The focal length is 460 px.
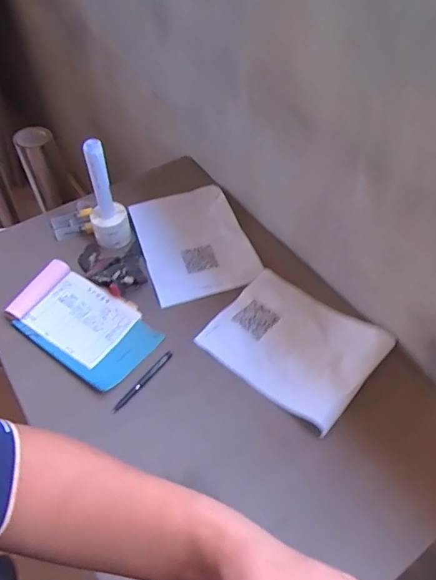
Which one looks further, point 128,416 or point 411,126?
point 128,416

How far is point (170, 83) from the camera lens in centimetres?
111.8

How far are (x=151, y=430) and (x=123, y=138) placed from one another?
2.757ft

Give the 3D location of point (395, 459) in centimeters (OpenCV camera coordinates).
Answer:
(27.5, 26.2, 71.4)

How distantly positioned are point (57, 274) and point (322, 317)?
0.48m

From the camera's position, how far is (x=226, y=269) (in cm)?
88.2

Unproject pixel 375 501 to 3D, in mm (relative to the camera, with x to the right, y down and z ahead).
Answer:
(241, 324, 705)

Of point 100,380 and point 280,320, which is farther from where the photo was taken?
point 280,320

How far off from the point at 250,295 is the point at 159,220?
0.25 m

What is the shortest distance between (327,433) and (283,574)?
43.9cm

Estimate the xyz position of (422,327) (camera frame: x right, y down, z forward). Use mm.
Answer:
(316, 57, 714)

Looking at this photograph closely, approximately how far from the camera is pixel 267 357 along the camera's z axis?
2.502ft

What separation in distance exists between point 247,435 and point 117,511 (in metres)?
0.42

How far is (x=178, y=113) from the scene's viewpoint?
1.24m

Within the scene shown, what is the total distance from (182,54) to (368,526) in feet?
3.26

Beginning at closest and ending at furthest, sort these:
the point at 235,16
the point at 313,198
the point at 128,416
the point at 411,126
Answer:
the point at 411,126 → the point at 128,416 → the point at 313,198 → the point at 235,16

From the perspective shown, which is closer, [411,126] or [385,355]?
[411,126]

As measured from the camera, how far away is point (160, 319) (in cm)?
81.1

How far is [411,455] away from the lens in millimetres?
712

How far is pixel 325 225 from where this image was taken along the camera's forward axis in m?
0.79

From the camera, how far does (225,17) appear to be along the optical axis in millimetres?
1040

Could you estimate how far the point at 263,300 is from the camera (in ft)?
2.73

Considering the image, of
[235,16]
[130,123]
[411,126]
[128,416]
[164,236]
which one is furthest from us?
[130,123]
